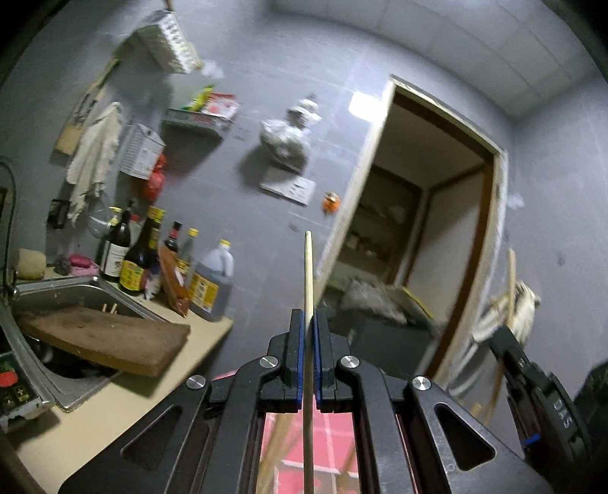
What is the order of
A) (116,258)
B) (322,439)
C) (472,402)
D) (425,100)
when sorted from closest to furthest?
(322,439), (116,258), (472,402), (425,100)

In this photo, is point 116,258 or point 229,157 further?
point 229,157

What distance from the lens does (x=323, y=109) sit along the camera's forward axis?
30.51 inches

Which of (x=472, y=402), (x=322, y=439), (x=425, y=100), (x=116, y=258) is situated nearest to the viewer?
(x=322, y=439)

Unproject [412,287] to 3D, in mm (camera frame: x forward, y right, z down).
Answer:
(1765, 876, 257)

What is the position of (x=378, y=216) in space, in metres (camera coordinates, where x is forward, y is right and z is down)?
(2.115, 0.690, -0.383)

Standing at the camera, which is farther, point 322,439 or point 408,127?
point 408,127

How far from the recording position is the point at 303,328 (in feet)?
0.352

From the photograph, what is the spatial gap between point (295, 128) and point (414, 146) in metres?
1.480

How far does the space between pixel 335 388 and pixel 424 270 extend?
1.851 m

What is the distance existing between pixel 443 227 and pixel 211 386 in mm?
1872

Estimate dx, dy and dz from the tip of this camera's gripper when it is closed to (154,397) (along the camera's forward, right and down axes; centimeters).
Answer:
(13.2, -23.9, 18.9)

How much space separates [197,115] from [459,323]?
1360mm

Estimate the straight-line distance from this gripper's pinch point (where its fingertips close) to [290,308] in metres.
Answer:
0.666

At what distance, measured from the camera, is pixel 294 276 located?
2.551 ft

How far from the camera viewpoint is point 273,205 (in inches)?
30.27

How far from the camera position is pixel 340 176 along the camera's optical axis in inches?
30.83

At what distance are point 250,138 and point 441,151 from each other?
157.7cm

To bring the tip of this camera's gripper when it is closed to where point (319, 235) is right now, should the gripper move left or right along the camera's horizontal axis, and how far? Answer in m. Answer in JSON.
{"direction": "right", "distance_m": 0.049}

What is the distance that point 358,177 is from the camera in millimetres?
792

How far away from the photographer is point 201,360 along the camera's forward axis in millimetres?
449

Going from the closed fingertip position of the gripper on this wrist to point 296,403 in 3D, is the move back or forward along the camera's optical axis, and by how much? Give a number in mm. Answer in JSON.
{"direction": "back", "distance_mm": 67}

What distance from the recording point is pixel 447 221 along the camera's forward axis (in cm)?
153.7

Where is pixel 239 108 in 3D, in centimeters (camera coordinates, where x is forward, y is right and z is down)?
(75.8, -25.7, -58.4)

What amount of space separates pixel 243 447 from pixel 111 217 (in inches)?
33.07

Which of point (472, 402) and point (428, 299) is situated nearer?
point (472, 402)

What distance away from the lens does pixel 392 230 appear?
6.932ft
